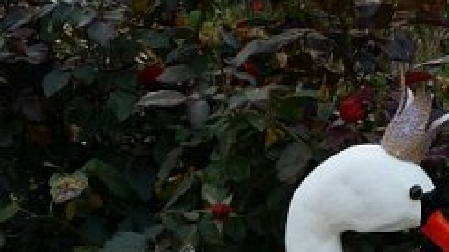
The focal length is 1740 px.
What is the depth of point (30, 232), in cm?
204.0
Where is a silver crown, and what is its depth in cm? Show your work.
Location: (414, 127)
Opposite edges: (392, 155), (431, 96)
Size in pixels = sqrt((431 - 392)**2 + (155 - 96)**2) = 71 px
Actual size ~ 6.3 cm
Distance = focal length * actual size / size in pixels = 1740 * 6.3 / 71 = 154.4 cm
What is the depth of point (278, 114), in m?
1.824
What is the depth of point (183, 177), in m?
1.988
